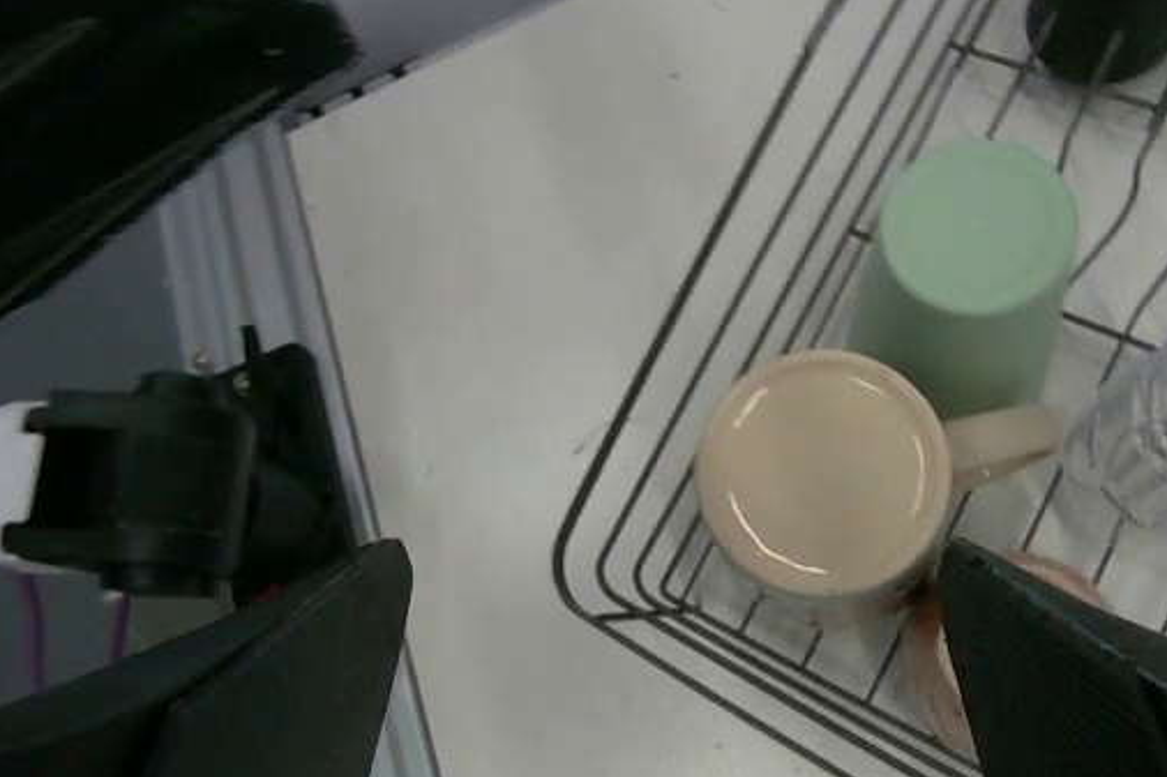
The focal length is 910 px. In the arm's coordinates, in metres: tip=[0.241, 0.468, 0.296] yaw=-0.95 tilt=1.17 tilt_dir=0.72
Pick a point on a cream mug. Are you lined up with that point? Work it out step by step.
Cream mug: pixel (822, 476)
Going straight down, the gripper lands at: (808, 639)
Error right in the image: about 0.018 m
Error up in the image: about 0.037 m
Image right, in the arm's axes = (cos(yaw), sin(yaw)) = (cos(-0.95), sin(-0.95)) = (0.582, -0.813)
Image up, in the arm's axes = (-sin(yaw), cos(yaw)) = (0.813, 0.582)
Move = error right * image right + error up * image up = 0.018 * (0.582, -0.813) + 0.037 * (0.813, 0.582) = (0.041, 0.007) m
New position = tip + move = (0.241, 0.468) + (0.041, 0.007) = (0.282, 0.475) m
Distance to move = sqrt(0.041^2 + 0.007^2) = 0.042 m
Lined up (within 0.02 m)? 0.042 >= 0.02, so no
